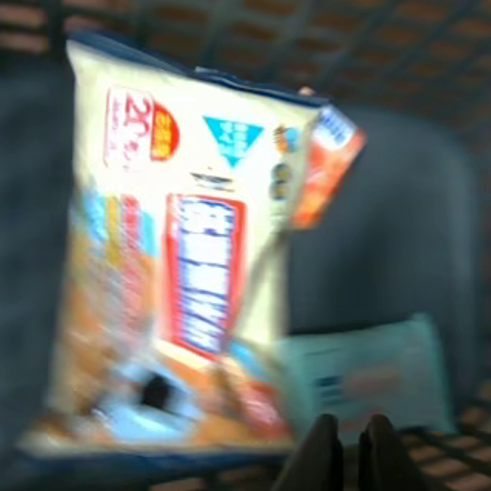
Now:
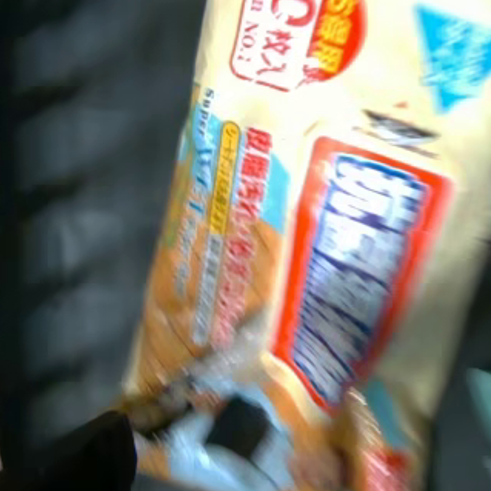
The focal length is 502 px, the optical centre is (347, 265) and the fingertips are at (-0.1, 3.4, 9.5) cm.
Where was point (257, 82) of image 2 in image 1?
[123, 169]
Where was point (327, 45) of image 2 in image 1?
[160, 144]
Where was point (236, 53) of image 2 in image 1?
[106, 154]
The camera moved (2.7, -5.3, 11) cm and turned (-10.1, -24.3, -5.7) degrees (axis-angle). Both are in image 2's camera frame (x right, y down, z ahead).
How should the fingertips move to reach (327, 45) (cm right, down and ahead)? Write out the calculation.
In image 1: (160, 144)
Lens distortion: small
Corrected for the turn = (160, 144) rotated by (10.1, 24.3, 5.7) degrees = (394, 47)
Disparity in x = 394 - 327 = 67 px
Pixels from centre = 394 - 347 = 47 px
Depth = (focal length * move right - pixels from centre * move ahead) / disparity = (502 * 2.7 - 47 * 11) / 67 = (1355.4 - 517) / 67 = 838.4 / 67 = 12.5 cm
Right of the camera = (x - centre x) * depth / focal length = (327 - 347) * 12.5 / 502 = -0.5 cm
Down from the camera = (y - centre y) * depth / focal length = (45 - 265) * 12.5 / 502 = -5.5 cm
From the fingertips = (right, down, depth) - fingertips = (-0.5, -5.5, 12.5) - (-0.1, 3.4, 9.5) = (-0.4, -8.9, 3.0) cm
Between the fingers? no
